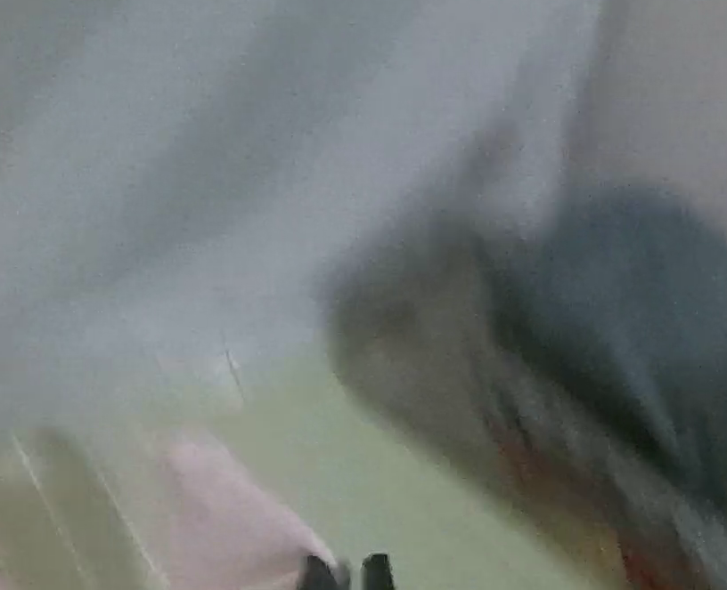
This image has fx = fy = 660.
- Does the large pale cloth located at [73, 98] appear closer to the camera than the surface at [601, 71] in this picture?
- Yes
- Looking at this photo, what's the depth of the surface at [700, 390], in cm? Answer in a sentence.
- The surface at [700, 390] lies at roughly 31.4 cm from the camera.
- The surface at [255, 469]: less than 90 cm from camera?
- Yes
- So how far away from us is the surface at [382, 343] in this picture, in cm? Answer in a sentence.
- Measured from the camera, the surface at [382, 343] is 52.7 cm away.
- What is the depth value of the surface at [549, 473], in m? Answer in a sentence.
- The surface at [549, 473] is at a depth of 0.373 m.
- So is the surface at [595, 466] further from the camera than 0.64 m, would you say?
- No
